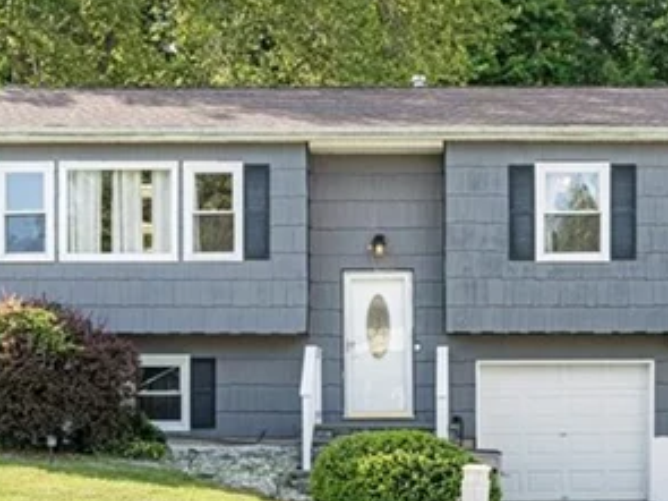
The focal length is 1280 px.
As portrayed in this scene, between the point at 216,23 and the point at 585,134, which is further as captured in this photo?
the point at 216,23

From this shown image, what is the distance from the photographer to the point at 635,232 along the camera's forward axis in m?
17.0

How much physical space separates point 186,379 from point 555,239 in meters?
5.38

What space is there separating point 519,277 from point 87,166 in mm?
5949

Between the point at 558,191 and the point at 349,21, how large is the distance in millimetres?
9293

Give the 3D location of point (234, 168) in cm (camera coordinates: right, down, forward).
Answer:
(-132, -108, 1721)

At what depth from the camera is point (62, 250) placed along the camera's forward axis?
17.3 m

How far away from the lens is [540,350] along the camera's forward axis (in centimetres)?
1732

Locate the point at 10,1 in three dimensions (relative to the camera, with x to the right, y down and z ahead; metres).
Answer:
(-5.74, -4.42, 23.35)

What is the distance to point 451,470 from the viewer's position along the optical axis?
12.6m

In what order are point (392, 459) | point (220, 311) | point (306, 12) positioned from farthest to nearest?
point (306, 12) → point (220, 311) → point (392, 459)

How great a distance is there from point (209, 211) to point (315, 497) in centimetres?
535

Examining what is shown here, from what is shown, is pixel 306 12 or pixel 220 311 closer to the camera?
pixel 220 311

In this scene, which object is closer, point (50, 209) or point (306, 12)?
point (50, 209)

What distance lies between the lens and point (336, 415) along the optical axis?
56.8ft

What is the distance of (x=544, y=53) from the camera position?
3439 cm

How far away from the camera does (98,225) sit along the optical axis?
17369 mm

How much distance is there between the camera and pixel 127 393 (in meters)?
15.4

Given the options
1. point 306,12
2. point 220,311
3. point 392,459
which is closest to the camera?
point 392,459

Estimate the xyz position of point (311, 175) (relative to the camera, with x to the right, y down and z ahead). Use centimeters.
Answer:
(-30, -102, 1769)

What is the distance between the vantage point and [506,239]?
1706 cm

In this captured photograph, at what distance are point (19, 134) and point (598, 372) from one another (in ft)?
27.7

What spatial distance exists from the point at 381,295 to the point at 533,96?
4160 mm
